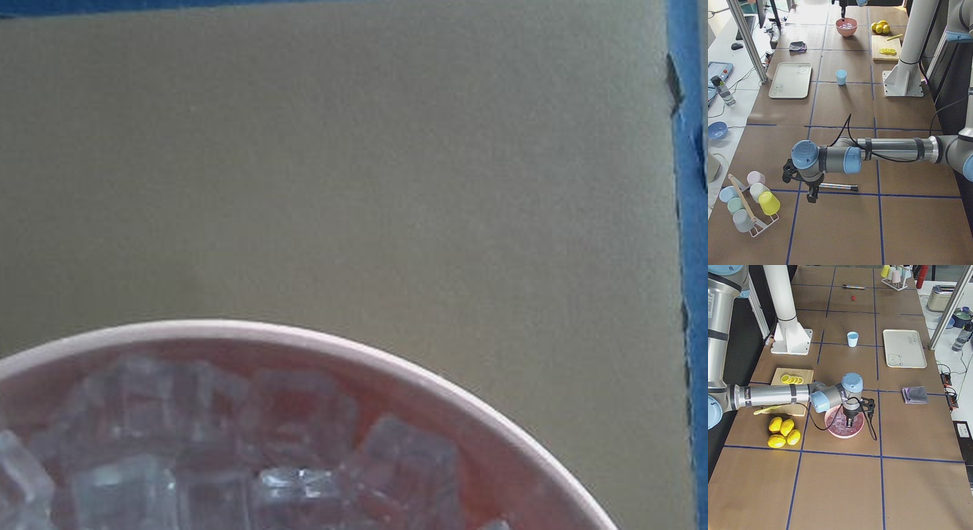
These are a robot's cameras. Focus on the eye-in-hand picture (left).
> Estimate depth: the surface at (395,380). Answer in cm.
~16.8 cm
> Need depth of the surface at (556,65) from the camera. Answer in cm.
~26.9 cm
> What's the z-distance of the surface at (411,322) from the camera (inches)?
~10.5 in
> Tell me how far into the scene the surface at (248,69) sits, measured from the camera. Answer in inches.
~10.3 in
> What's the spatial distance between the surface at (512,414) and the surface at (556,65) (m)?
~0.111 m
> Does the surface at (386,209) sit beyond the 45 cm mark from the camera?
No
